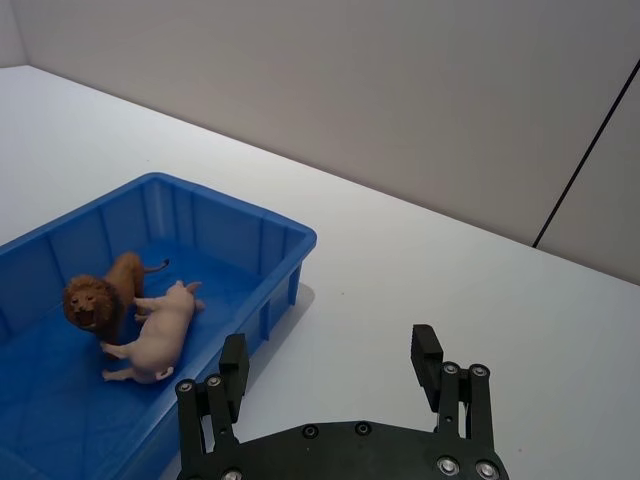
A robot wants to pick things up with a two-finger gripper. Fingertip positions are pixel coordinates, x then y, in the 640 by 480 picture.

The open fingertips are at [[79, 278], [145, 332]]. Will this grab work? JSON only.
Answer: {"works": true}

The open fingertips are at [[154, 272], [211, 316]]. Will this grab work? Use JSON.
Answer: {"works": false, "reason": "slips"}

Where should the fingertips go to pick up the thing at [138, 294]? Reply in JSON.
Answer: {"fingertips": [[51, 325], [129, 326]]}

